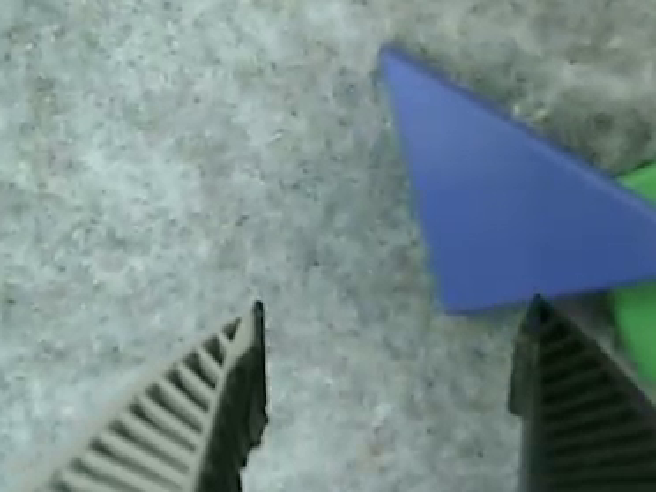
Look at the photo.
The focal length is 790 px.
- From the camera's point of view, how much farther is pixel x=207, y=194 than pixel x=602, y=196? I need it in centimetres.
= 2.3
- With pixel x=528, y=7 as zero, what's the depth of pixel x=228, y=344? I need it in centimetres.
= -2.8
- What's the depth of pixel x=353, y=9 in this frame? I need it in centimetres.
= 14.5
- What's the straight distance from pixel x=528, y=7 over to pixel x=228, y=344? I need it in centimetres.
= 8.2
